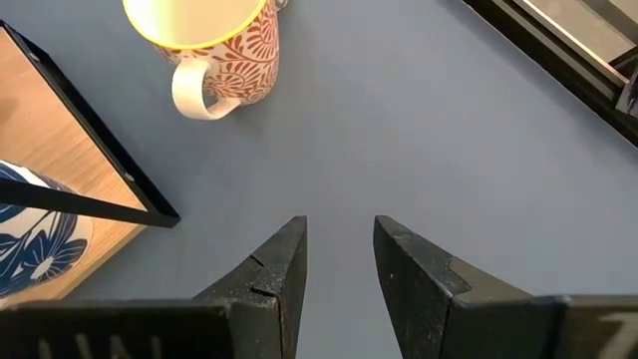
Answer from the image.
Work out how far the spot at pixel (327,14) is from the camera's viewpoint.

296 millimeters

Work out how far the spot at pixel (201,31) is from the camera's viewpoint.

182 millimeters

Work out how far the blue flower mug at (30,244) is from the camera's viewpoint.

141 millimeters

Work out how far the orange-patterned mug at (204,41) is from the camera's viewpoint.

180 millimeters

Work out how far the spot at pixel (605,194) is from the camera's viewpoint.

263 millimeters

